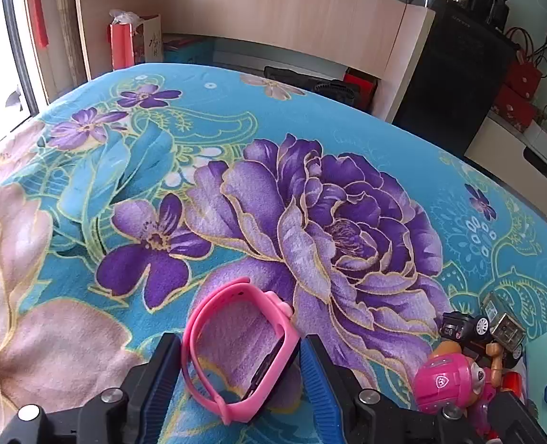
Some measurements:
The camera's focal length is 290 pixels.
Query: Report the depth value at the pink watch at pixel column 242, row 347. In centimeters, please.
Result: About 13.1 centimeters.
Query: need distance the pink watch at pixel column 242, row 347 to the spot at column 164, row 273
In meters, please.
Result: About 0.057 meters.
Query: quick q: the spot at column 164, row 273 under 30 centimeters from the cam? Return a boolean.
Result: True
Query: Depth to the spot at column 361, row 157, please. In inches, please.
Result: About 10.1 inches.
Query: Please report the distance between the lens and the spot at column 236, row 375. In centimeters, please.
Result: About 12.1 centimeters.
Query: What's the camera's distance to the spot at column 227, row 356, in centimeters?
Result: About 12.6 centimeters.
